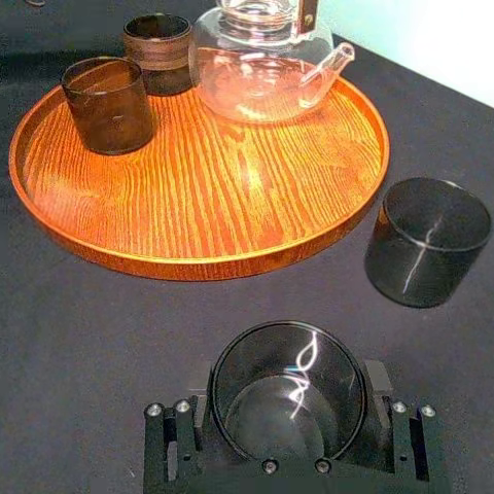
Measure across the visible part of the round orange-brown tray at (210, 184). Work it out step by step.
Real size ~ 28.8 cm
Edge pixels: (15, 187), (385, 175)
Size in pixels = sqrt((385 - 15)**2 + (187 - 175)**2) = 370 px
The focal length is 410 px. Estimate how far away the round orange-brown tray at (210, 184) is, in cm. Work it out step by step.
Depth = focal length * real size / size in pixels = 410 * 28.8 / 370 = 31.9 cm
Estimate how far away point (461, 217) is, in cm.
26.9
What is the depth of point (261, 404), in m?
0.196
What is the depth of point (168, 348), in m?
0.240
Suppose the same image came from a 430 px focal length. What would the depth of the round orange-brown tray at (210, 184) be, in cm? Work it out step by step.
Depth = focal length * real size / size in pixels = 430 * 28.8 / 370 = 33.5 cm
